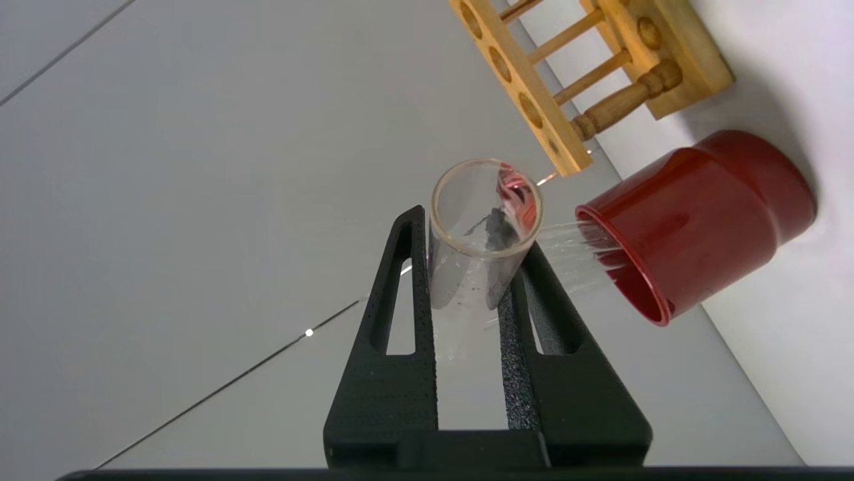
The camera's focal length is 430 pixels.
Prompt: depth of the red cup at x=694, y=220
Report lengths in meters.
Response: around 0.213 meters

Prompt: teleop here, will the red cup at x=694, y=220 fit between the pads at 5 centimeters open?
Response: no

